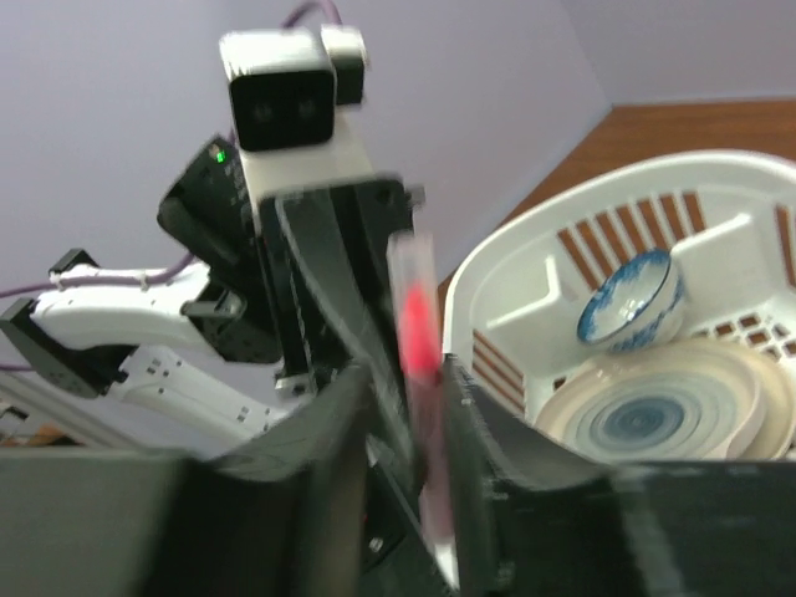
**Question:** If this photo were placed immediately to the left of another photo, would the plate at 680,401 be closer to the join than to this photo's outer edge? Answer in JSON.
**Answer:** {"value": "yes"}

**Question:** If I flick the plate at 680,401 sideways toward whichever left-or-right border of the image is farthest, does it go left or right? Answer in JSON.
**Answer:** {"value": "left"}

